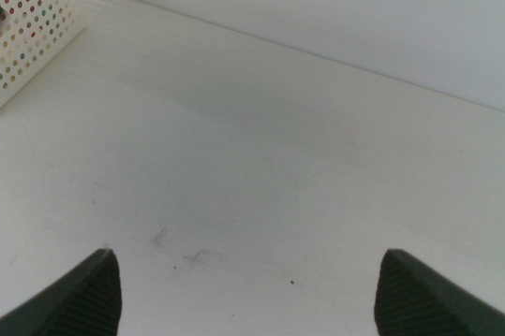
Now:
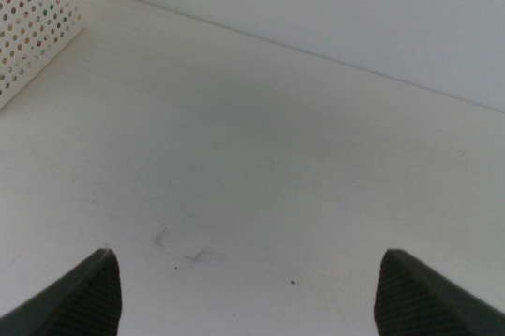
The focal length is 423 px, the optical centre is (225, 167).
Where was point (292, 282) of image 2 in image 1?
[291, 282]
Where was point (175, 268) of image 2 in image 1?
[174, 268]
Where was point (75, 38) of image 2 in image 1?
[74, 38]
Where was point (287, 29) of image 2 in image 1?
[286, 29]
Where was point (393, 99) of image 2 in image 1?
[393, 99]
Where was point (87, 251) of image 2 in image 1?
[87, 251]
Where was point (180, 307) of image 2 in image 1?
[179, 307]
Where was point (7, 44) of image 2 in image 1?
[5, 44]
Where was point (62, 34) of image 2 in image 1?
[61, 34]
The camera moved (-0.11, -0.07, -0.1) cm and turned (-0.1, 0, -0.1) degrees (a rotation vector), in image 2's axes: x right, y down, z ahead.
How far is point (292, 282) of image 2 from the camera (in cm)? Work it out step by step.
In image 1: (291, 282)
Lens distortion: small
With the camera's turn undone = (291, 282) rotated by (0.1, 0, 0.1) degrees = (291, 281)
Shift in x = 291 - 292 = -1 px, too small to triangulate
Estimated depth ≈ 43.6 cm
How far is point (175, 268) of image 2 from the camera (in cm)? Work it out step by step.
In image 1: (174, 268)
Lens distortion: small
With the camera's turn undone = (174, 268) rotated by (0.1, 0, 0.1) degrees = (174, 267)
Shift in x = 174 - 175 = -1 px, too small to triangulate
Estimated depth ≈ 45.0 cm
